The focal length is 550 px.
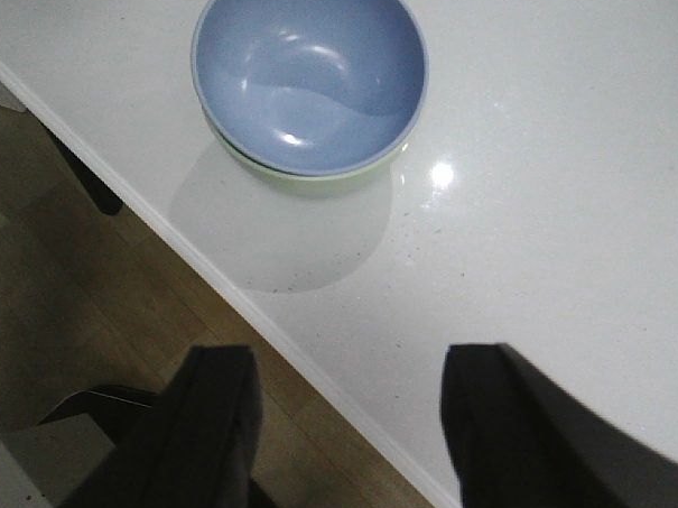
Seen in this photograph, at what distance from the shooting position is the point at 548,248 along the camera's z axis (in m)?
0.352

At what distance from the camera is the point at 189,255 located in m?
0.346

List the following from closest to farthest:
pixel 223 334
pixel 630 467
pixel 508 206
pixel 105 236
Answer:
pixel 630 467
pixel 508 206
pixel 223 334
pixel 105 236

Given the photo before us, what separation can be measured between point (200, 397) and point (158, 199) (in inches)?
11.45

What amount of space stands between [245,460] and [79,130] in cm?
34.6

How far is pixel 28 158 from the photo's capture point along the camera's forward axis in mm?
1210

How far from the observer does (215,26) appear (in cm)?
31.8

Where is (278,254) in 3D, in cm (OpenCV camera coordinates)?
(-3.8, 0.0, 34.6)

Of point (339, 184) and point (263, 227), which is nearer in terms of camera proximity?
point (339, 184)

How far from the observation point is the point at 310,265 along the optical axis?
343 mm

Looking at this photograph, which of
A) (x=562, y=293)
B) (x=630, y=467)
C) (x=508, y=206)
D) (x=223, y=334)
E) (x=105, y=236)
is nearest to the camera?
(x=630, y=467)

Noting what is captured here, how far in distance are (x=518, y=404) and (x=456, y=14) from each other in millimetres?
407

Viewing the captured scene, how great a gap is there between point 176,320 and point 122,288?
0.129m

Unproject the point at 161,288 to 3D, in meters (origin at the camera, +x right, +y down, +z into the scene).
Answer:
(-0.351, 0.069, 1.100)

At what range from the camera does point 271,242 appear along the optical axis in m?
0.349

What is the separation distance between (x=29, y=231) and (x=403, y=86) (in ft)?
3.445

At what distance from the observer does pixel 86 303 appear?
108.4cm

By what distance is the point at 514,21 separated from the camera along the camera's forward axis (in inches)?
16.94

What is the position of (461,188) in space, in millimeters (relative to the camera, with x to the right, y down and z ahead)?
(82, -43, 368)

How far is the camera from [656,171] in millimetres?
378

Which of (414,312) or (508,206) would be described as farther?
(508,206)

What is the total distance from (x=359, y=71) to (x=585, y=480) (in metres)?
0.331

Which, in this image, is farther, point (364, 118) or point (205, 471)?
point (364, 118)
